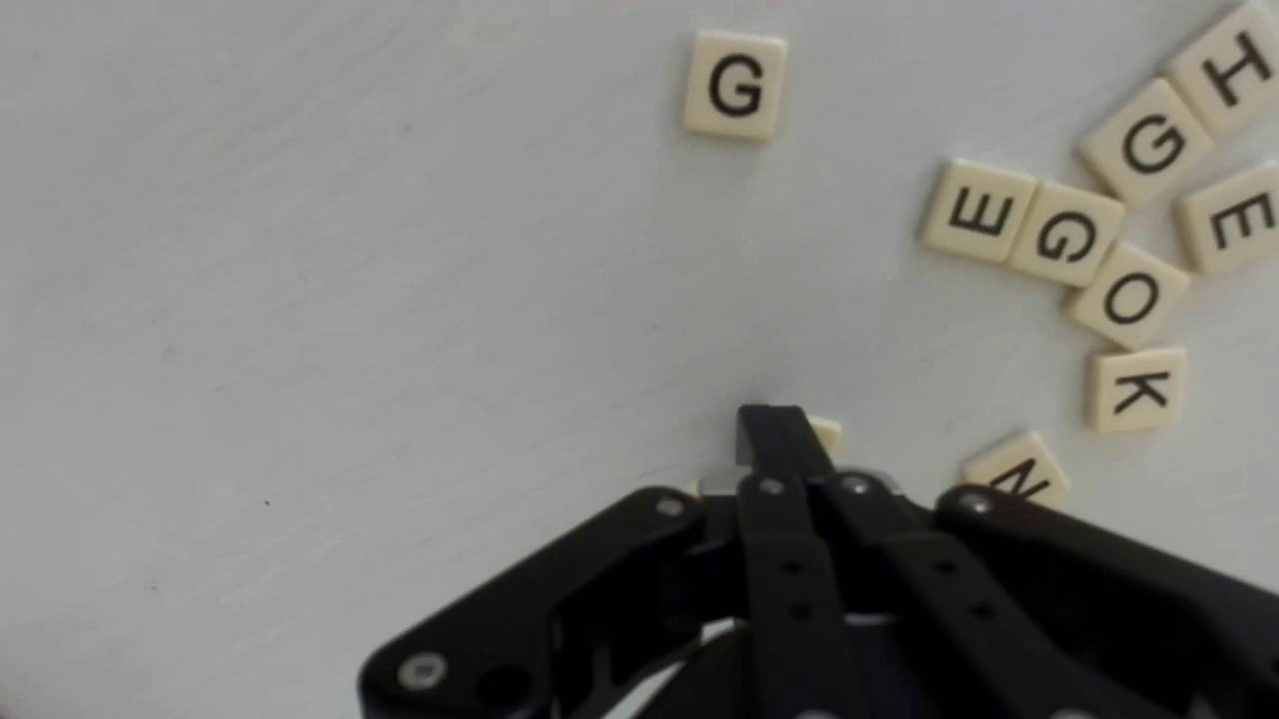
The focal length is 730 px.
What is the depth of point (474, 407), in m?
0.18
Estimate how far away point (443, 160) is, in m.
0.16
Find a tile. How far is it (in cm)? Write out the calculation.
Pixel: (1147, 143)
Edges: (1118, 111), (1176, 180)
Span in pixels = √((1176 − 1118)² + (180 − 111)²) = 90 px
Physical span ≈ 1.9 cm
Depth = focal length × physical span ÷ span in pixels = 730 × 1.9 ÷ 90 = 15.4 cm
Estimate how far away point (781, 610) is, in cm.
8.9
